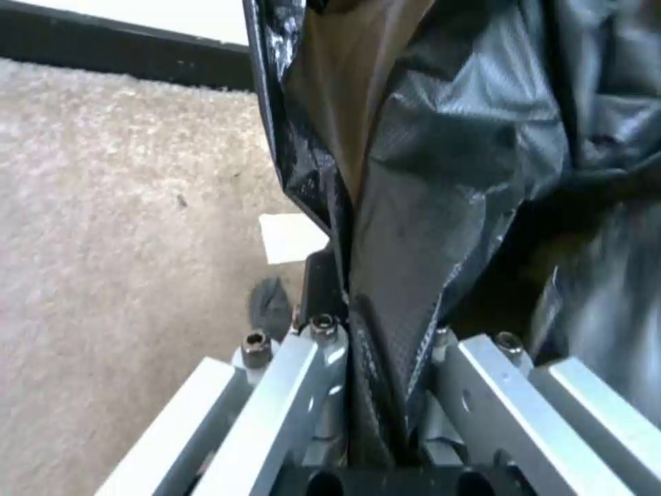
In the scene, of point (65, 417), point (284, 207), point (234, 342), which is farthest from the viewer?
point (284, 207)

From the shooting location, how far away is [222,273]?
371mm

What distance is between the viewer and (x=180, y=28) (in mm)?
403

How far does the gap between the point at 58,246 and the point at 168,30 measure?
0.22 metres

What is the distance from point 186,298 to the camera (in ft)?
1.14

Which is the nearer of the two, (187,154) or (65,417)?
(65,417)

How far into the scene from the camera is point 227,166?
0.42m

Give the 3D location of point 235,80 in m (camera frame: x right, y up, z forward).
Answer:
(-0.131, 0.174, 0.459)

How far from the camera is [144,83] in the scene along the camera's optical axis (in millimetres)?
417

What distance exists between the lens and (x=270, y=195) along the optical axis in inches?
17.09

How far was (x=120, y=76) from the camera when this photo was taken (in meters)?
0.41

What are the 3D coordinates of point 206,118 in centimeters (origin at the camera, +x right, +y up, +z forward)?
(-16.2, 12.8, 43.5)

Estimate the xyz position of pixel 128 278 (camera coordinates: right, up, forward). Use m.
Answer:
(-0.201, -0.021, 0.331)

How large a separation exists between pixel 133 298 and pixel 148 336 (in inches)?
1.30

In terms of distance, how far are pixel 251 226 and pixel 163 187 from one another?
10.3cm

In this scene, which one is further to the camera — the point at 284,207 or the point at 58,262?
the point at 284,207

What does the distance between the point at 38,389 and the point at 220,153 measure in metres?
0.26

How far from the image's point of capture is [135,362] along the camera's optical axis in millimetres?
308

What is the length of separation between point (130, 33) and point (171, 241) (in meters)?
0.19

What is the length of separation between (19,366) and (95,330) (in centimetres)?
5.4

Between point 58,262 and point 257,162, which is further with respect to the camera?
point 257,162

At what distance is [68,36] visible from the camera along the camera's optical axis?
365mm

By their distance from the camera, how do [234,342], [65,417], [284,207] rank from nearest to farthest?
[65,417] < [234,342] < [284,207]
